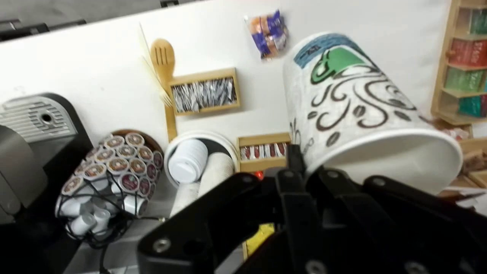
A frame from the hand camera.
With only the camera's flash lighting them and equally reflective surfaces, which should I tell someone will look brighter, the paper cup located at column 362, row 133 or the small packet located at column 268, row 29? the paper cup
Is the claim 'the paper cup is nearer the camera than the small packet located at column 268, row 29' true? yes
